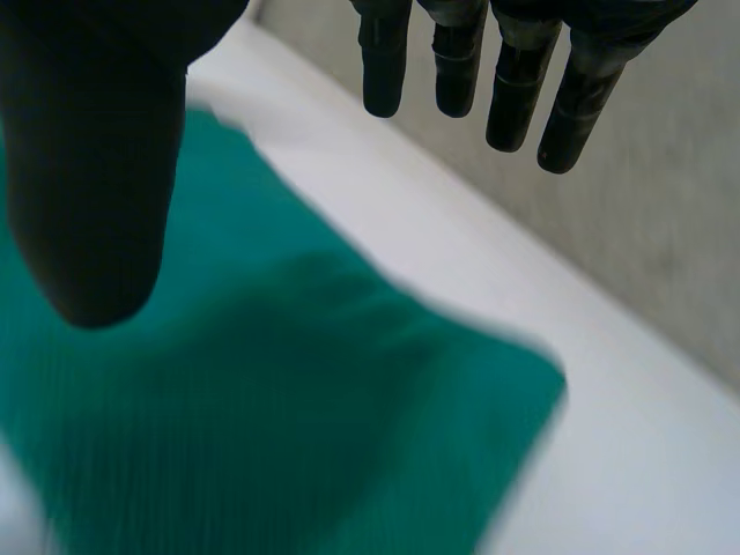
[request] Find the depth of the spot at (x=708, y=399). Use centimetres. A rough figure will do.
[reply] 49
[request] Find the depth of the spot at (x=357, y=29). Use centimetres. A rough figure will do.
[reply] 72
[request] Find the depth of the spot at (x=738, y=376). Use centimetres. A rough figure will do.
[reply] 51
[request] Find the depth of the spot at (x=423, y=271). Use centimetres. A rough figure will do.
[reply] 44
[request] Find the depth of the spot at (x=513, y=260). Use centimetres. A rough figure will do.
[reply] 53
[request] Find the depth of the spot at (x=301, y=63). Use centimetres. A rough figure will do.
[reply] 74
